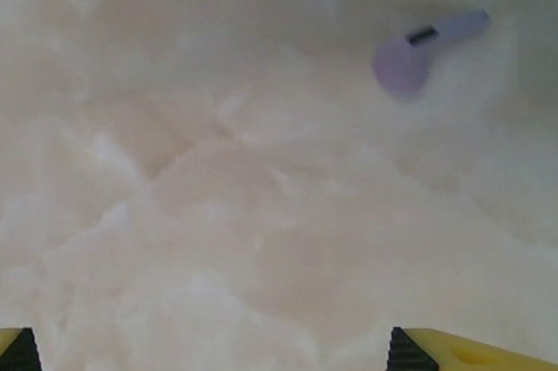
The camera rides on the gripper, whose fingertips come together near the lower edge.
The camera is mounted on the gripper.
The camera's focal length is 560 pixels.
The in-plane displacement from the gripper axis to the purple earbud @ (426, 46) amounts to 6 cm right and 3 cm up.
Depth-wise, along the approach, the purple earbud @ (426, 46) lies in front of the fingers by 9 cm.
